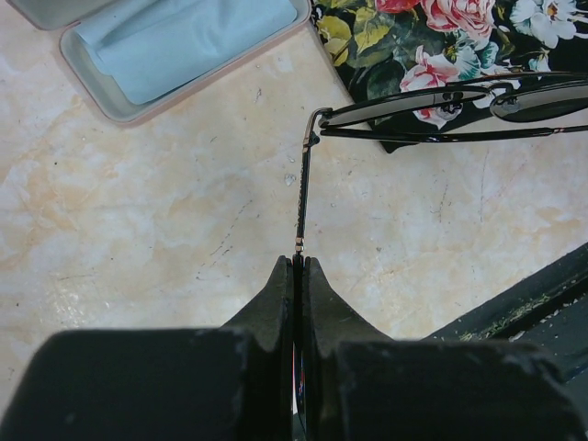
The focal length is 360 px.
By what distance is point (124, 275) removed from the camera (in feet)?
0.796

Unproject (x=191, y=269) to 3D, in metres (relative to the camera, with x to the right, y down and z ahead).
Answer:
(-0.076, 0.034, 0.253)

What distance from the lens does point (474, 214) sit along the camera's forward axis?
304 mm

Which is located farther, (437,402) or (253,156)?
(253,156)

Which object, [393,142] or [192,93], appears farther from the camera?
[393,142]

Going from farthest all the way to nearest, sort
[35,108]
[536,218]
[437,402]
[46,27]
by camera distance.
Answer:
[536,218] → [35,108] → [46,27] → [437,402]

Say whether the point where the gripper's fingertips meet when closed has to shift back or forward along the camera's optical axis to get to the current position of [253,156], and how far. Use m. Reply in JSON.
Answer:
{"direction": "forward", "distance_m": 0.112}

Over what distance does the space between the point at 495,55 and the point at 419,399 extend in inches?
12.64

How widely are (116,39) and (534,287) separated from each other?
390 mm

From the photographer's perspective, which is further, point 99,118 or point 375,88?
point 375,88

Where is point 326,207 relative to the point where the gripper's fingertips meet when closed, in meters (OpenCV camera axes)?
(0.020, -0.030, 0.125)

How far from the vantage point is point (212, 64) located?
249 mm

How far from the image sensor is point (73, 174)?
0.768ft

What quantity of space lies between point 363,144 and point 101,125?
0.613ft

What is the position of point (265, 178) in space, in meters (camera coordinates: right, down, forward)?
(-0.025, -0.031, 0.263)

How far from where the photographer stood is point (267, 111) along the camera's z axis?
0.263 meters

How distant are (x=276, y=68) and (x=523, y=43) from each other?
0.657 feet

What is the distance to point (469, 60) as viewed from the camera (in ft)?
0.909

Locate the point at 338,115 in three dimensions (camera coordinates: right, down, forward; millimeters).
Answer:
(15, -40, 135)

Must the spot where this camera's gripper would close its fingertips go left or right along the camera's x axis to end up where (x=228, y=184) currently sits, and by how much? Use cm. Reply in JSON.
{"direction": "left", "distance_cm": 5.1}

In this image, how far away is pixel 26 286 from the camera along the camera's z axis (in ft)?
0.752

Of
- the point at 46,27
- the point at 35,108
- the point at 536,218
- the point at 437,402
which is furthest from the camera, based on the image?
the point at 536,218

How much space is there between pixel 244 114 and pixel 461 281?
223mm

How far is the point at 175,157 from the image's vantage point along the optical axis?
0.815 ft

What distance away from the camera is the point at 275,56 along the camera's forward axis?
0.863 ft

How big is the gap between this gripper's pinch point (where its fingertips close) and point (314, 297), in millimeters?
49

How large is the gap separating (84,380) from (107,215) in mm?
236
